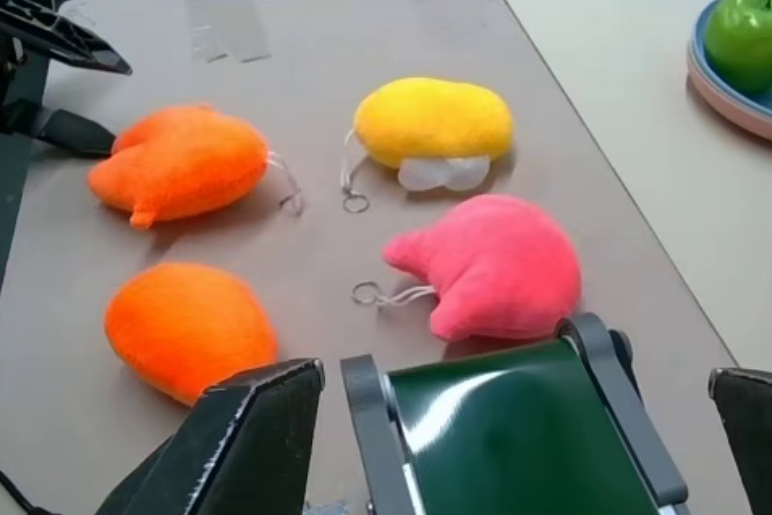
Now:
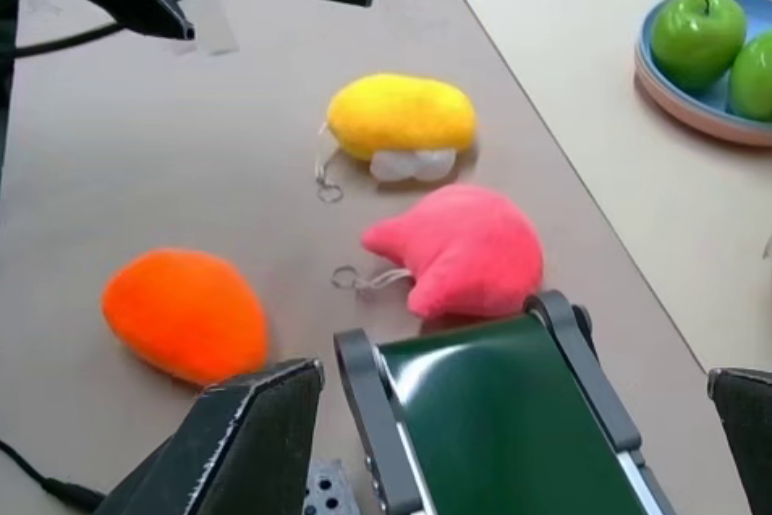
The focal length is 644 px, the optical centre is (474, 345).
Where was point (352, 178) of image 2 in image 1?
[379, 188]
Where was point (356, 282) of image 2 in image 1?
[378, 299]
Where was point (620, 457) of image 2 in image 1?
[662, 510]
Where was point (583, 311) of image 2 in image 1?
[622, 337]
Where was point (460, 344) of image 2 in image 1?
[482, 371]
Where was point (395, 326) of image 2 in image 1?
[416, 349]
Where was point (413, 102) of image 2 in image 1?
[445, 107]
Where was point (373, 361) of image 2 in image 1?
[381, 392]
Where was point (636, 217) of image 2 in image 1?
[687, 230]
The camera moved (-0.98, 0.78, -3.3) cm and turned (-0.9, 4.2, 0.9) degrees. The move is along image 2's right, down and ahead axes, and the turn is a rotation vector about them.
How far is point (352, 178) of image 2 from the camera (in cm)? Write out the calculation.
Same point in image 1: (379, 188)
Lens distortion: small
Without the rotation = (379, 188) rotated by (0.9, -4.2, -0.9) degrees = (327, 177)
Parallax in x = 327 - 352 = -25 px
Pixels from centre = 327 - 474 = -147 px
Depth = (focal length * move right - pixels from centre * move ahead) / parallax = (644 * (-0.98) - (-147) * (-3.3)) / (-25) = (-631.12 - 485.1) / (-25) = -1116.22 / (-25) = 44.6 cm
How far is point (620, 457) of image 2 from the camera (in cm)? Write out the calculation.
Same point in image 1: (662, 510)
Lens distortion: small
Without the rotation = (662, 510) rotated by (0.9, -4.2, -0.9) degrees = (614, 494)
Parallax in y = 494 - 457 = 37 px
Pixels from centre = 494 - 345 = 149 px
Depth = (focal length * move down - pixels from centre * move ahead) / parallax = (644 * 0.78 - 149 * (-3.3)) / 37 = (502.32 - (-491.7)) / 37 = 994.02 / 37 = 26.9 cm
